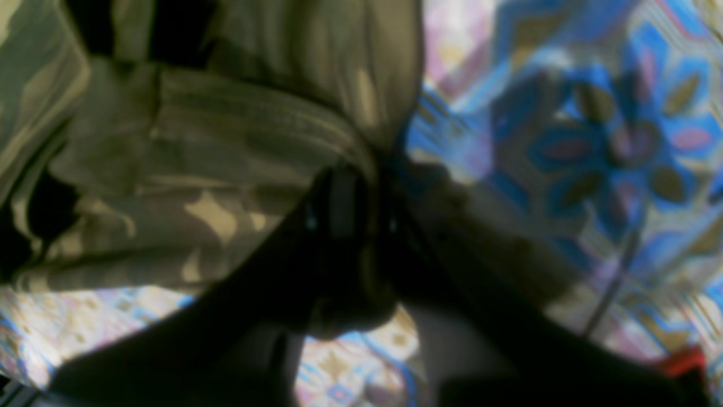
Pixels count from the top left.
What distance is the spot at 708,188 from the camera at (cm)? Round it.
11 cm.
What depth does the camera see the spot at 297,90 at (cm)? Round it.
11 cm.
Say which is more distant from the camera: the spot at 620,245 or the spot at 679,59.
The spot at 620,245.
